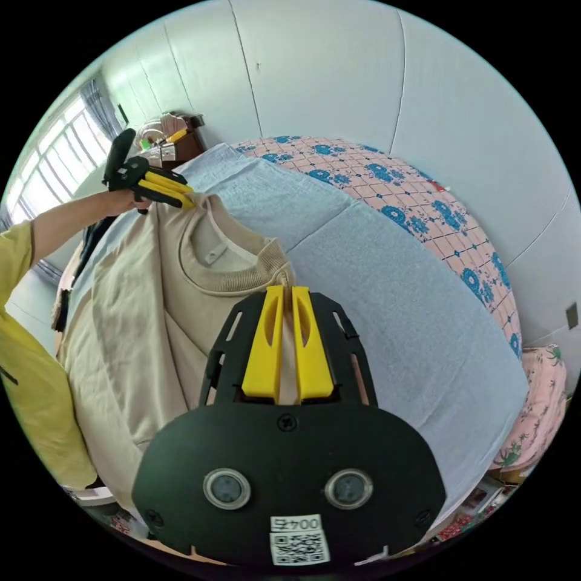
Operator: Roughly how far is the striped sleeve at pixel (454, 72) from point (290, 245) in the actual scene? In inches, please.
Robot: Striped sleeve not found.
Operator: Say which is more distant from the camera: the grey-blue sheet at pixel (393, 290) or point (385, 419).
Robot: The grey-blue sheet at pixel (393, 290).
